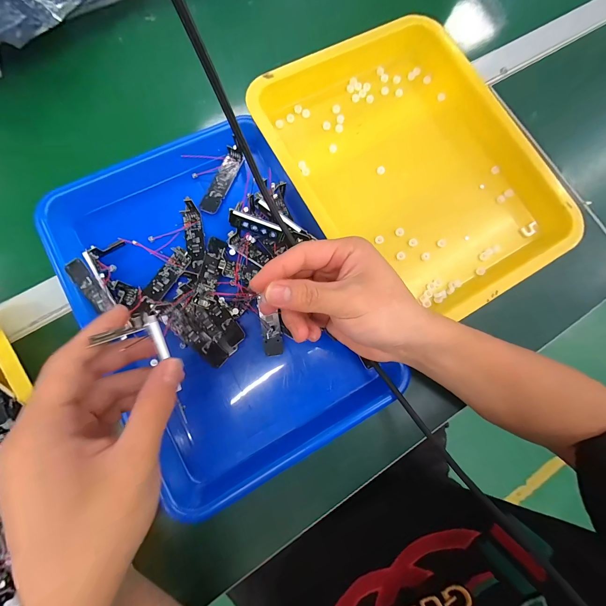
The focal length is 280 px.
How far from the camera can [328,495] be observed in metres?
0.318

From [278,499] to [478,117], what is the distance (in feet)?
1.624

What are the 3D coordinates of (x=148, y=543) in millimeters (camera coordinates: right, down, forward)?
(-135, 209, 246)

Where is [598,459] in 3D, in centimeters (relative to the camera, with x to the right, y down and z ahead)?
(25.0, 13.2, 23.9)

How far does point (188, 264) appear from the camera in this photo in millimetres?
286

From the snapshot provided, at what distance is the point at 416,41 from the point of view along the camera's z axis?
1.121ft

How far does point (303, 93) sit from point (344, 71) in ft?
0.204

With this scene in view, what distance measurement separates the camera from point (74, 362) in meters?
0.151

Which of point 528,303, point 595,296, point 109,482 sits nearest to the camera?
point 109,482

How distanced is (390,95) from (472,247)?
0.702 ft

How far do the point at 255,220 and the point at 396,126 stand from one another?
0.222 meters

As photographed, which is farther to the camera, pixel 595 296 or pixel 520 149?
pixel 595 296

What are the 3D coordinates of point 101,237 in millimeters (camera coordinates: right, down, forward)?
(-212, -69, 297)

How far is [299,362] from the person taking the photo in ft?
0.934

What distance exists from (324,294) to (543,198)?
0.311m

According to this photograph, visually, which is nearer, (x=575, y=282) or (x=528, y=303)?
(x=575, y=282)

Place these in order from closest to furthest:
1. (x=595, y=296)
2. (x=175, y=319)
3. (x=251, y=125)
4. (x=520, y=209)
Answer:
(x=175, y=319)
(x=251, y=125)
(x=520, y=209)
(x=595, y=296)

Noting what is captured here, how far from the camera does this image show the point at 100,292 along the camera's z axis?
258 millimetres

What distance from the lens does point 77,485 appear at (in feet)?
0.418

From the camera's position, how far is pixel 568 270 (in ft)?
1.411

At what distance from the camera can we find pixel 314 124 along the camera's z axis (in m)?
0.333

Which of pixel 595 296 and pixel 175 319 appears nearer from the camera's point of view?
pixel 175 319

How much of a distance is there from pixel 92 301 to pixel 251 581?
0.439m
